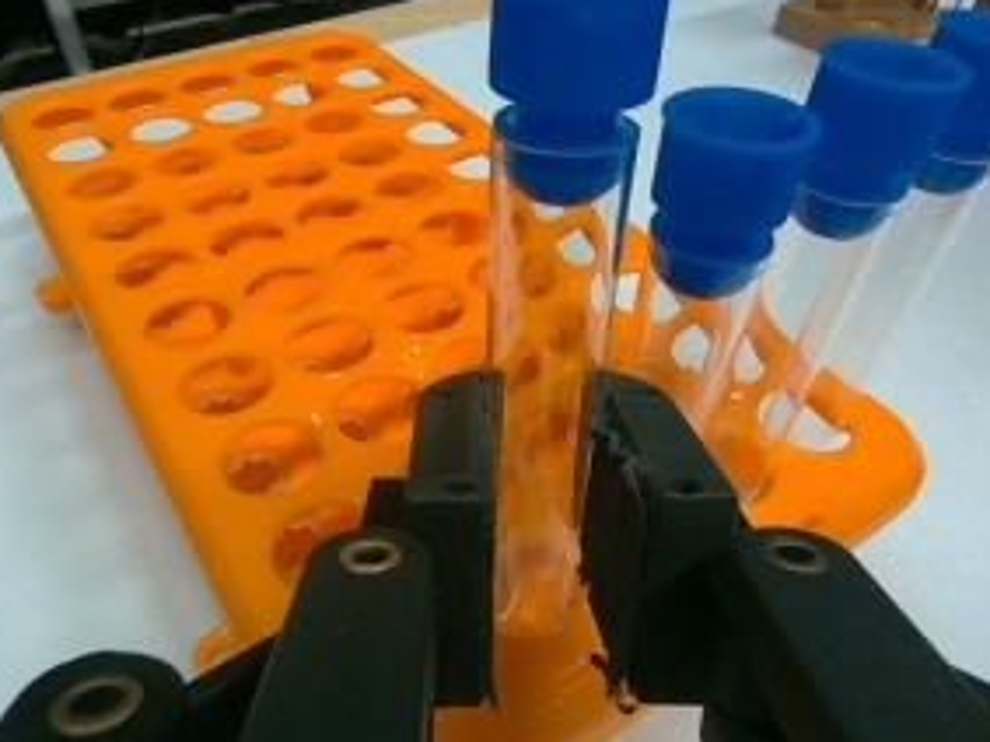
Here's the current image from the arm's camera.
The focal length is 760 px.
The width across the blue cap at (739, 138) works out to 1.5 cm.
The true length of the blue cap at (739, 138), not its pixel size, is 2.3 cm.
